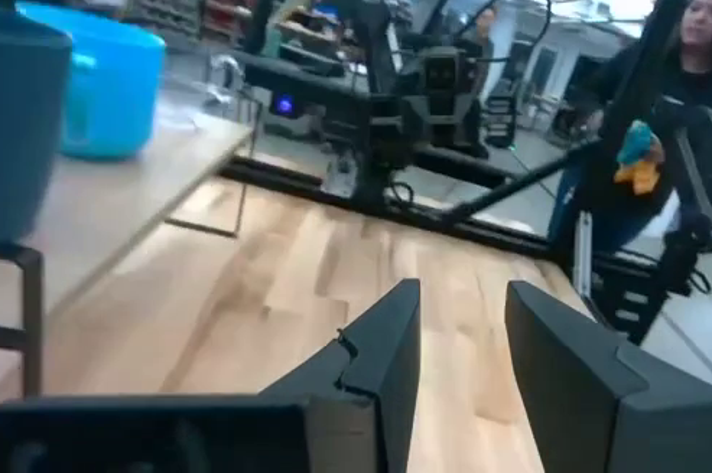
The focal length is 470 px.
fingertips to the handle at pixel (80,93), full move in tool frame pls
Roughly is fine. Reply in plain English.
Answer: 259 mm to the left, 27 mm up and 248 mm forward to reach the handle at pixel (80,93).
